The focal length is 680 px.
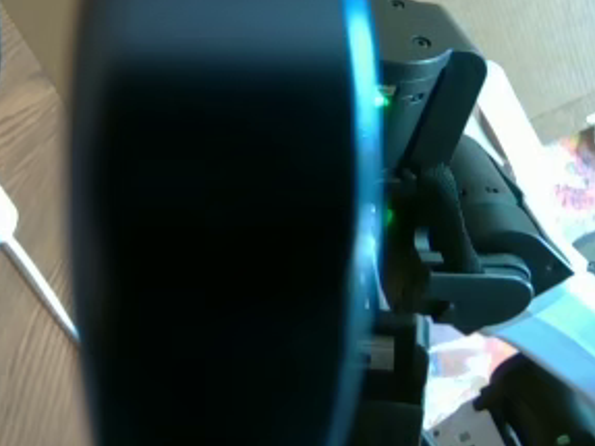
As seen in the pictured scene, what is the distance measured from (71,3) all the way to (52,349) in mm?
497

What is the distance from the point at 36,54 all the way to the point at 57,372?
1.589 ft

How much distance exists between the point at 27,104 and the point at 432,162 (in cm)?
67.1

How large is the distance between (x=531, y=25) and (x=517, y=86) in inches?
3.39

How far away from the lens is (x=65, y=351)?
25.77 inches

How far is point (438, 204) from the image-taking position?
27.3 cm

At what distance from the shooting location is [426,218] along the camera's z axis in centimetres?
27.7

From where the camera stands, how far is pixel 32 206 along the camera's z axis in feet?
2.329

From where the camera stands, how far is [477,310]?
291 mm

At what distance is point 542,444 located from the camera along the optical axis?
0.467m

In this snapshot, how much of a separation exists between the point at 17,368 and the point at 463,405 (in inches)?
14.43

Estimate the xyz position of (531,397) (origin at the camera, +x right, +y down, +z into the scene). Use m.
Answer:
(0.154, 0.116, 0.479)

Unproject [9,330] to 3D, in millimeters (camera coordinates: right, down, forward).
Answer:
(-258, 97, 577)

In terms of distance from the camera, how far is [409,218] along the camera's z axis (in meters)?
0.282

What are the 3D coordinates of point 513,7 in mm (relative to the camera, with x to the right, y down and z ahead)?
(294, -300, 970)

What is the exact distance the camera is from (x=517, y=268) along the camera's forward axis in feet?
0.943

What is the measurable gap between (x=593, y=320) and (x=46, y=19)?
0.787m

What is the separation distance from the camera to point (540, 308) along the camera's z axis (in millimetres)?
347
